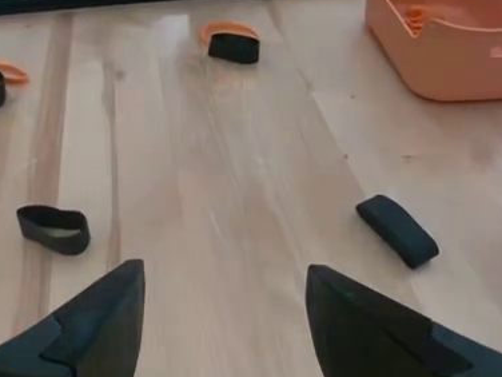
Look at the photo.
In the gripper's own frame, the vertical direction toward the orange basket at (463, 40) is up.
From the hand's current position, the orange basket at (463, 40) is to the right.
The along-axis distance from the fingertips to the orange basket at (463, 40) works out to 27 centimeters.
